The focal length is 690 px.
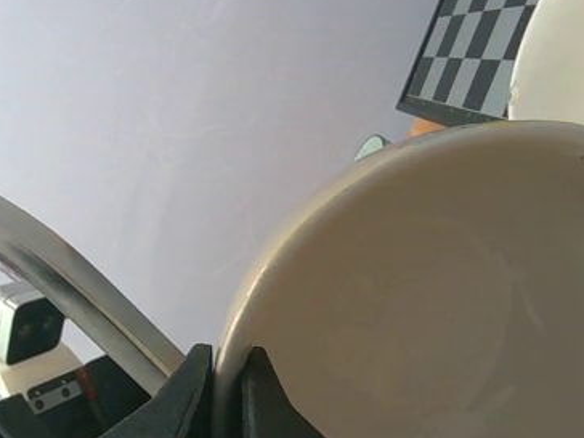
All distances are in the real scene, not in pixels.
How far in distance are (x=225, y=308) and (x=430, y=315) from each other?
1.999 feet

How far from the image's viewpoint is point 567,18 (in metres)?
0.327

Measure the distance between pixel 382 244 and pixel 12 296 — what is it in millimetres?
279

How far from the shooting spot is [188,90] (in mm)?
689

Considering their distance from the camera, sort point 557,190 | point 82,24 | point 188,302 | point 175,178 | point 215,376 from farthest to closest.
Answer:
point 188,302
point 175,178
point 82,24
point 557,190
point 215,376

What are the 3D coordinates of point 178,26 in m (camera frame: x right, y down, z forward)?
(-0.109, -0.183, 0.669)

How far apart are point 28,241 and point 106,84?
52.3 centimetres

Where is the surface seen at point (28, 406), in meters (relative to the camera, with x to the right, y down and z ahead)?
(-0.136, 0.097, 0.343)

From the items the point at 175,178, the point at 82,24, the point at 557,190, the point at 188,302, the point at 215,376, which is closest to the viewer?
the point at 215,376

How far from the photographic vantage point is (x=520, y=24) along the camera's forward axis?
0.453 metres

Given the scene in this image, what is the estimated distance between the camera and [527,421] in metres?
0.179

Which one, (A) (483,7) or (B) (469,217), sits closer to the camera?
(B) (469,217)

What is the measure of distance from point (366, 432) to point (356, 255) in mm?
49

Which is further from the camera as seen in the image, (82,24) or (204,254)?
(204,254)

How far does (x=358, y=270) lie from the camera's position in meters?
0.162

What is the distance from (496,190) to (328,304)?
46 mm

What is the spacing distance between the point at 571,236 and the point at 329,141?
1.811ft

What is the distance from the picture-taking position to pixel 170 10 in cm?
66.4

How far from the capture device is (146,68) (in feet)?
2.230

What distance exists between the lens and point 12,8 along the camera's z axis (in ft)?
2.155

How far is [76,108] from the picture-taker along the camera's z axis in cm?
69.0

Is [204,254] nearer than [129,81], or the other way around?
[129,81]

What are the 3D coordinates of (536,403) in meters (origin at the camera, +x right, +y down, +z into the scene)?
(0.063, 0.048, 0.178)
